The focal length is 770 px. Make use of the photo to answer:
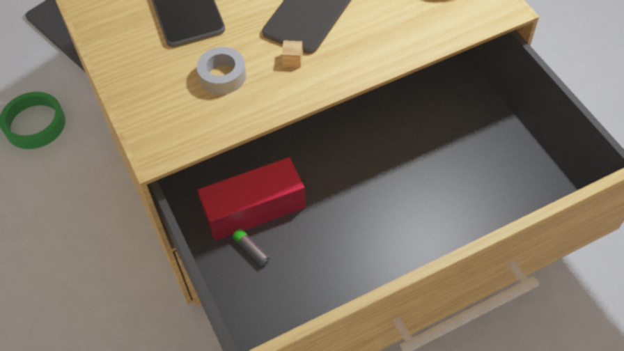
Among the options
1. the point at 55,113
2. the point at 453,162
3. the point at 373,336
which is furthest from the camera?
the point at 55,113

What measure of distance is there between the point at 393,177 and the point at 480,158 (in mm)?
112

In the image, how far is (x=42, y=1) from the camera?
1353mm

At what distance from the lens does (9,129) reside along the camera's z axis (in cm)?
119.0

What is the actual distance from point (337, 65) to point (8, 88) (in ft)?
2.123

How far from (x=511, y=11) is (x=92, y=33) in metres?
0.486

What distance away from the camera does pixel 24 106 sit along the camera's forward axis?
1215 millimetres

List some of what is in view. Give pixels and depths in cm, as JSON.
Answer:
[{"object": "block", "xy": [252, 198], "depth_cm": 88.2}, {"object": "battery", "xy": [251, 247], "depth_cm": 88.3}]

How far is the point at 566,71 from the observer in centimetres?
123.2

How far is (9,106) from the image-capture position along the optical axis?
3.917ft

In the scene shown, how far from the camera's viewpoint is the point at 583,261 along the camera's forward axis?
104.8cm

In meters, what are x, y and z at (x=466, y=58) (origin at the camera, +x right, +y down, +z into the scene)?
(0.210, -0.159, 1.048)

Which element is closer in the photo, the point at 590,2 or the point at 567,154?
the point at 567,154

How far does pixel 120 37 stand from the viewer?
0.892m

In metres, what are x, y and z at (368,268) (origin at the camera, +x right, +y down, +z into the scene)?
(0.064, 0.106, 0.880)

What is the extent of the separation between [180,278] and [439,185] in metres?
0.341

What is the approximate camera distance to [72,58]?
126.4 centimetres

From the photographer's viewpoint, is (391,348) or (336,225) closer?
(336,225)
